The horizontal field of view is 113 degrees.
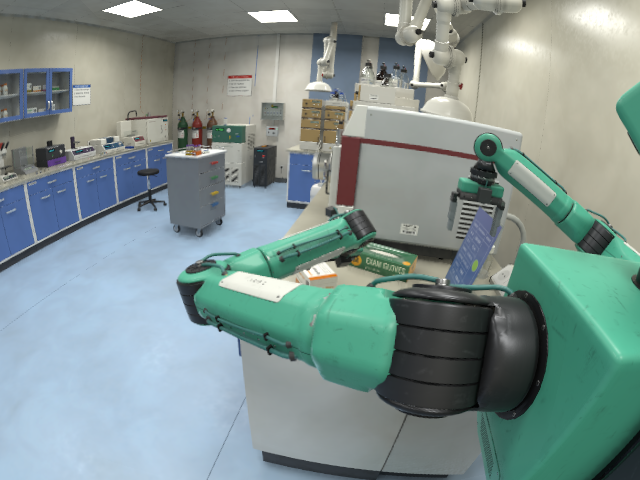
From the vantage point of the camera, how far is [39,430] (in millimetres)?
1004

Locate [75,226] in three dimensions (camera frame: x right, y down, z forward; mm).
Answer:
(-3111, -172, 3295)

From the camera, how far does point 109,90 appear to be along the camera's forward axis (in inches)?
158.79

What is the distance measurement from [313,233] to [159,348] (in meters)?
1.663

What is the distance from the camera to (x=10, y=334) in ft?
5.008

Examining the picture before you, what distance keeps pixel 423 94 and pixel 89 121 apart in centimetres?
547.3

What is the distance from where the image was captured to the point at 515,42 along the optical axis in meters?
2.200

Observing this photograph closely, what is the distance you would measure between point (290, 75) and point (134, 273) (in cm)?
442.8

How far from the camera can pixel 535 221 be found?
6.401 ft

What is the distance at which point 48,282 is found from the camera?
7.272ft

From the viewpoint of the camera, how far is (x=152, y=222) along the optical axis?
12.304 feet

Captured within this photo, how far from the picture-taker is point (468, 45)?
3.713 metres

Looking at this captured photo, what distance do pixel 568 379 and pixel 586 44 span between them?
2.130 m

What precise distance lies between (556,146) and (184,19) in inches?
198.28

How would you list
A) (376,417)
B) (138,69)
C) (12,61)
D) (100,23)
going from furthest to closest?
(138,69) > (100,23) > (12,61) > (376,417)

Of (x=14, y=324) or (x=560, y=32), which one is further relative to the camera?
(x=14, y=324)

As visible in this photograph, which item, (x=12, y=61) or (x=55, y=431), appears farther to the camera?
(x=12, y=61)

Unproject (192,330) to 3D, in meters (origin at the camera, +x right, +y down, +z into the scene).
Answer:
(-0.858, 0.609, 2.002)

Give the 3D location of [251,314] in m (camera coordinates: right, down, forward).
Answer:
(-0.086, 0.093, 0.391)

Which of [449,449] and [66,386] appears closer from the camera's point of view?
[449,449]

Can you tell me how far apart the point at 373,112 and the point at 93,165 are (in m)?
3.934

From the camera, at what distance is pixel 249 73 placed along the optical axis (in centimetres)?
541.5

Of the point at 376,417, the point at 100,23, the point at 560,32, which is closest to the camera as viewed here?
the point at 376,417
